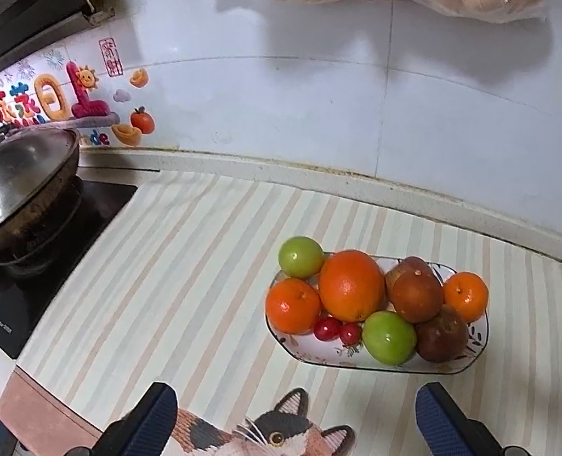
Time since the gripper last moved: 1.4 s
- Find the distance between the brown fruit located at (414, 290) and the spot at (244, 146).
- 38.8 cm
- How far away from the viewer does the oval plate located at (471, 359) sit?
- 31.5 cm
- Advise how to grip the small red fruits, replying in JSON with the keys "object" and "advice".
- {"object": "small red fruits", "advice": "Close the fingers gently around one at a time, so that it isn't crushed and its neighbours aren't knocked."}
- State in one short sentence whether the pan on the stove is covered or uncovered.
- The pan is covered with a lid.
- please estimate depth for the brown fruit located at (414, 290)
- 30.5 cm
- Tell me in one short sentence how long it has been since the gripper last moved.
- It has been 1.4 s since the gripper last moved.
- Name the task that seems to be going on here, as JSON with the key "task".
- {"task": "picking up or arranging fruit on a plate"}
